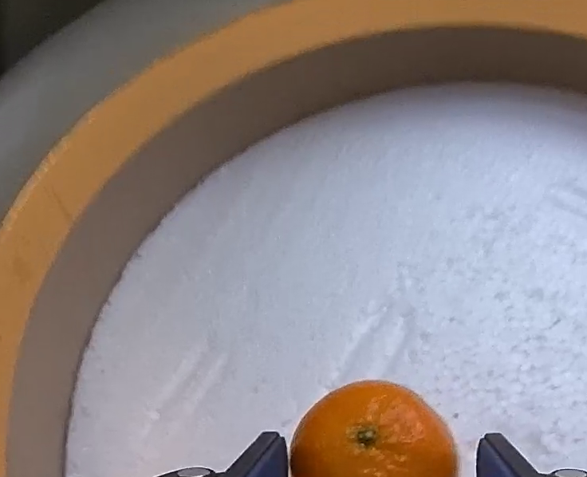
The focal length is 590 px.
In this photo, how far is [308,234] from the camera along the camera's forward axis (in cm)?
24.8

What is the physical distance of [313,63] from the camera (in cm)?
27.0

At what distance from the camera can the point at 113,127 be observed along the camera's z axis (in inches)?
9.36

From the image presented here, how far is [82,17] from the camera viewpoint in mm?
512

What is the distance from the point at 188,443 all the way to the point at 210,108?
5.55 inches

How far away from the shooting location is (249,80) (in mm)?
261

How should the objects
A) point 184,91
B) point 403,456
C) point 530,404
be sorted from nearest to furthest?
point 403,456
point 530,404
point 184,91

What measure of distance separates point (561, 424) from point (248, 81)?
19.2 centimetres

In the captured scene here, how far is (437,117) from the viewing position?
27.9 centimetres

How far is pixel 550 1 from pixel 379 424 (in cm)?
22.9

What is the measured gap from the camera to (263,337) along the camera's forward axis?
221 millimetres

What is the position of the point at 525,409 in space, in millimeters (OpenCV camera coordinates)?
(81, 59, 192)

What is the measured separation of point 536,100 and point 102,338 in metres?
0.231

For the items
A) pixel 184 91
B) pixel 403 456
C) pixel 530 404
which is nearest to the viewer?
pixel 403 456

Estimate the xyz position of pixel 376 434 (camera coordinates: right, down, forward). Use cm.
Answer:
(1.9, 4.5, 13.0)

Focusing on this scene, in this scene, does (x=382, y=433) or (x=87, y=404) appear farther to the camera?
(x=87, y=404)

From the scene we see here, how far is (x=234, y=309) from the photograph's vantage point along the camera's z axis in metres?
0.230

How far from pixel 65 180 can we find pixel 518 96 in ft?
0.703

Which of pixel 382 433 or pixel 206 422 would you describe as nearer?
pixel 382 433

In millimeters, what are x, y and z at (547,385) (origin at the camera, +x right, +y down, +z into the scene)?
(91, 52, 197)

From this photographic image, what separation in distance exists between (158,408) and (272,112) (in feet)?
0.470

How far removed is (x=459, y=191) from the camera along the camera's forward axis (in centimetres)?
25.3

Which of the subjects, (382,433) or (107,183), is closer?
(382,433)
